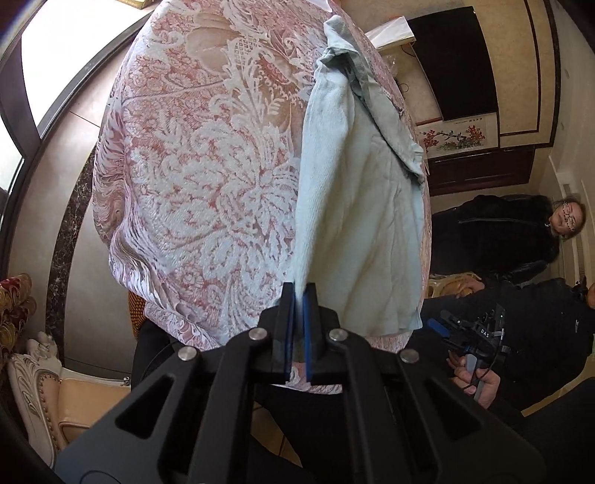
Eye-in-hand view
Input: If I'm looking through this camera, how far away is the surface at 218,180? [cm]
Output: 11.8 cm from the camera.
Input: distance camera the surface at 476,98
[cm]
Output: 147.0 cm, roughly.
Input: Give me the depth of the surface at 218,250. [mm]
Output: Estimated at 115 mm.
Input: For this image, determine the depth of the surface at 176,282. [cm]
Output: About 10.0 cm from the camera.
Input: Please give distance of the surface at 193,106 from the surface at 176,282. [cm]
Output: Approximately 9.7 cm.
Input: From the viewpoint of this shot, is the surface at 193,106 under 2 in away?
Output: No
